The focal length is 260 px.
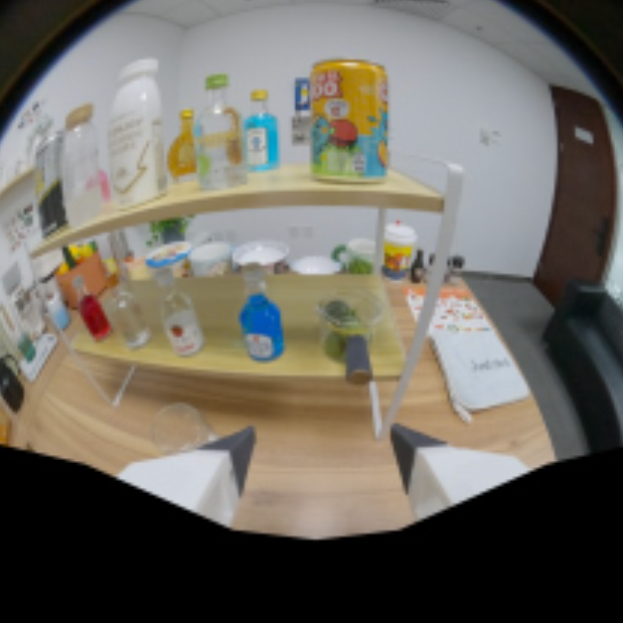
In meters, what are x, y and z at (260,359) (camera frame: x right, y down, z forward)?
(-0.051, 0.049, 0.258)

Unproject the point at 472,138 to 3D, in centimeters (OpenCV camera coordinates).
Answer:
(128.3, -138.0, 141.3)

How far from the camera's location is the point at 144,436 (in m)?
0.33

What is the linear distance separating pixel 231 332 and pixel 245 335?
0.06 m

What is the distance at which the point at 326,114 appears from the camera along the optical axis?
0.422 ft

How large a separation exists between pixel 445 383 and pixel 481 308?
0.31m

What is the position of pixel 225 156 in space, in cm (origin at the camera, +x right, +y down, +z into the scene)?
(-6.1, -10.8, 15.1)

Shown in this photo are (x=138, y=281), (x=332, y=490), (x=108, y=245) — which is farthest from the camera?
(x=108, y=245)

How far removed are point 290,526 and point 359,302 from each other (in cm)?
28.9

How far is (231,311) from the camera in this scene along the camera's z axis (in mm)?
332

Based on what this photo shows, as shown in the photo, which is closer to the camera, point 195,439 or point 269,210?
point 195,439

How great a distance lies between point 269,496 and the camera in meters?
0.28

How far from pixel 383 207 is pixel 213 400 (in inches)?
15.42

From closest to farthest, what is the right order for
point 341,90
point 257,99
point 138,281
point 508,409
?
1. point 341,90
2. point 257,99
3. point 508,409
4. point 138,281

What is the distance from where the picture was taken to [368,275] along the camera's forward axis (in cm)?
40.0

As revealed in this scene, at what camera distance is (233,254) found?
657 millimetres

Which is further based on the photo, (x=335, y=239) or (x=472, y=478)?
(x=335, y=239)

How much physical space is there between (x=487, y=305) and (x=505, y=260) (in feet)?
2.31

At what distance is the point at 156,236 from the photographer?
1.24 metres

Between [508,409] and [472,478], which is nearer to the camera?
[472,478]

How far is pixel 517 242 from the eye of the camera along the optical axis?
191.1 centimetres

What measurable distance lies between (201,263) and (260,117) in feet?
1.54

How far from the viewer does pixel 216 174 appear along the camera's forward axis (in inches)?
6.15
